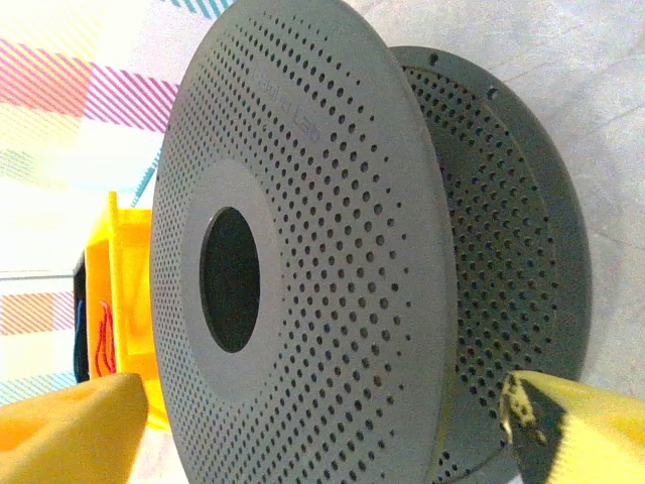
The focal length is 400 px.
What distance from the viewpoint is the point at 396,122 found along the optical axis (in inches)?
3.21

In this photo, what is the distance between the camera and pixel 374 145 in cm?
8.7

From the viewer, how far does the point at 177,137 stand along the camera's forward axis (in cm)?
18.7

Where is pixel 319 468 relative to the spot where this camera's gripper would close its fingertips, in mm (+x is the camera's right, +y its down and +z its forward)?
(-1, 23, 10)

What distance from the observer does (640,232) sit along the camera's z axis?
0.101 metres

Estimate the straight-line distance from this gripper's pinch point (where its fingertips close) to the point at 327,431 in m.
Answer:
0.015

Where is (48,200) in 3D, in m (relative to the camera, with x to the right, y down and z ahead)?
(-0.387, -0.062, 0.564)

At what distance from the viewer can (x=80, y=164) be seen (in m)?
0.494

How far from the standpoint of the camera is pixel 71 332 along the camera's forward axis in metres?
0.871

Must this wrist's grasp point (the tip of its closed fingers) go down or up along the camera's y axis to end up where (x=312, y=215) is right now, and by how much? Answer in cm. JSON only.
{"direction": "up", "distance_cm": 4.2}

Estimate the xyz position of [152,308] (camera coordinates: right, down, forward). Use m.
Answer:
(-0.093, 0.037, 0.223)

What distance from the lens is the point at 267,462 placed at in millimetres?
122

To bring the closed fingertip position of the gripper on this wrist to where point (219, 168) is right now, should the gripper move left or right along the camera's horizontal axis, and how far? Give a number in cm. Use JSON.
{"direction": "left", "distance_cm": 3.9}

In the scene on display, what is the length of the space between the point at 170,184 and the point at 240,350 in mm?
95

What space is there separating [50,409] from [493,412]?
126 mm

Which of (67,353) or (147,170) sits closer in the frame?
(147,170)

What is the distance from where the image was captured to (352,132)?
0.093 metres

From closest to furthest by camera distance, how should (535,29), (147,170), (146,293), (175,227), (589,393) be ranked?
(589,393) → (535,29) → (175,227) → (146,293) → (147,170)

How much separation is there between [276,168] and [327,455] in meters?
0.079

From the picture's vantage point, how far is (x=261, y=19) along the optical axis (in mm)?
124

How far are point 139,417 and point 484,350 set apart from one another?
0.349ft

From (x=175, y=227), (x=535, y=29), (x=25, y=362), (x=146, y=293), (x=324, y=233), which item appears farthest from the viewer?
(x=25, y=362)

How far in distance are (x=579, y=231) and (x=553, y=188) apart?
0.015m

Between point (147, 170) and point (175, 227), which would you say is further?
point (147, 170)

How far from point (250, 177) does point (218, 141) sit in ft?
0.095

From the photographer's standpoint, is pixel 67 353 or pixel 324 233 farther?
pixel 67 353

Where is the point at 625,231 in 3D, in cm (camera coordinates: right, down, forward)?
(8.1, -0.3, 10.4)
